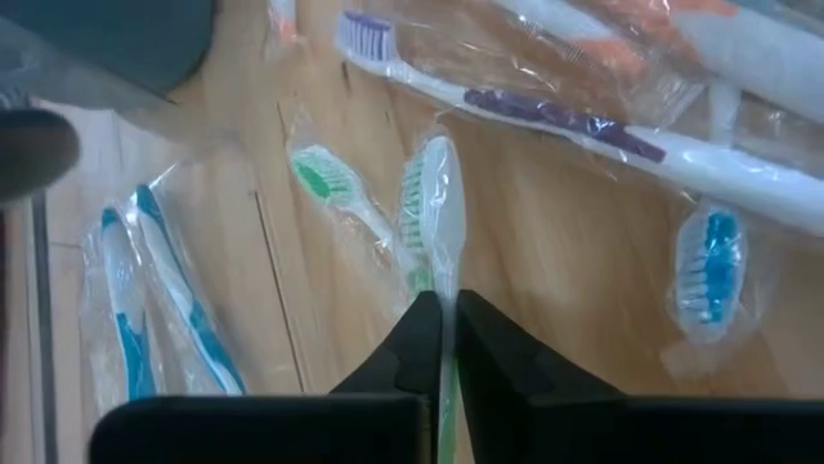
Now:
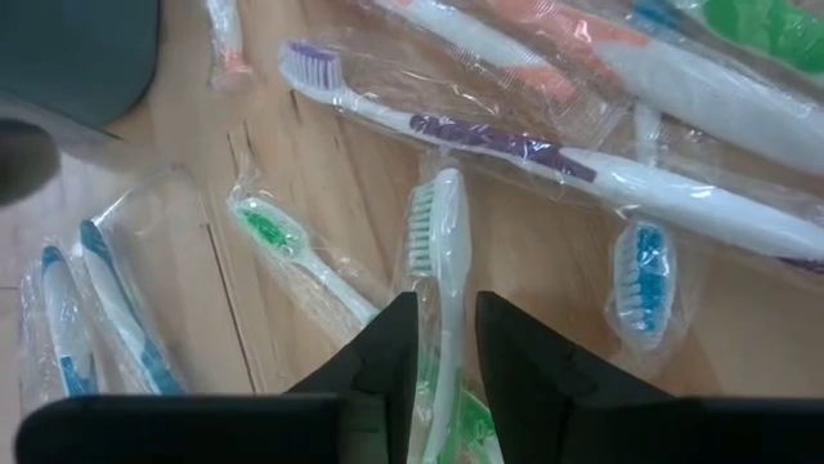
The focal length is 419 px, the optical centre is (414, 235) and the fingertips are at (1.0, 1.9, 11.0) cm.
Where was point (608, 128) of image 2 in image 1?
[681, 106]
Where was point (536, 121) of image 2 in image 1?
[600, 98]
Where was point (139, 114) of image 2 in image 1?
[195, 82]
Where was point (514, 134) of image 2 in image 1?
[575, 111]
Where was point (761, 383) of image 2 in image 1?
out of view
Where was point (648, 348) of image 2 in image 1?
[711, 340]
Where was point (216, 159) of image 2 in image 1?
[266, 128]
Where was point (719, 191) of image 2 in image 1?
[802, 176]
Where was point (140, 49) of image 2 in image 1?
[198, 18]
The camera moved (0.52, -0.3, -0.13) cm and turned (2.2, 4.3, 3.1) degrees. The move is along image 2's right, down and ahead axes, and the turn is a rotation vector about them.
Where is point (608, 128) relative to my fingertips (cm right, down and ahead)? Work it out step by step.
Same point in image 1: (681, 106)
Lens distortion: small
Without the rotation = (681, 106) rotated by (-2.2, -4.3, -3.1) degrees = (630, 116)
Shift in x = 630 - 608 = 22 px
Pixels from centre = 630 - 414 = 216 px
Depth = (focal length * move right - pixels from centre * move ahead) / shift = (419 * 0.52 - 216 * (-0.13)) / 22 = (217.88 - (-28.08)) / 22 = 245.96 / 22 = 11.2 cm
Right of the camera = (x - centre x) * depth / focal length = (608 - 414) * 11.2 / 419 = 5.2 cm
Down from the camera = (y - centre y) * depth / focal length = (128 - 235) * 11.2 / 419 = -2.9 cm
Offset = (right, down, depth) - fingertips = (5.2, -2.9, 11.2) - (1.0, 1.9, 11.0) = (4.2, -4.8, 0.2) cm
Between the fingers? no
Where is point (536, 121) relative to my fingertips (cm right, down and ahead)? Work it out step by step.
Same point in image 1: (600, 98)
Lens distortion: small
Without the rotation = (600, 98) rotated by (-2.2, -4.3, -3.1) degrees = (555, 111)
Shift in x = 555 - 536 = 19 px
Pixels from centre = 555 - 414 = 141 px
Depth = (focal length * move right - pixels from centre * move ahead) / shift = (419 * 0.52 - 141 * (-0.13)) / 19 = (217.88 - (-18.33)) / 19 = 236.21 / 19 = 12.4 cm
Right of the camera = (x - centre x) * depth / focal length = (536 - 414) * 12.4 / 419 = 3.6 cm
Down from the camera = (y - centre y) * depth / focal length = (121 - 235) * 12.4 / 419 = -3.4 cm
Offset = (right, down, depth) - fingertips = (3.6, -3.4, 12.4) - (1.0, 1.9, 11.0) = (2.6, -5.3, 1.4) cm
Between the fingers? no
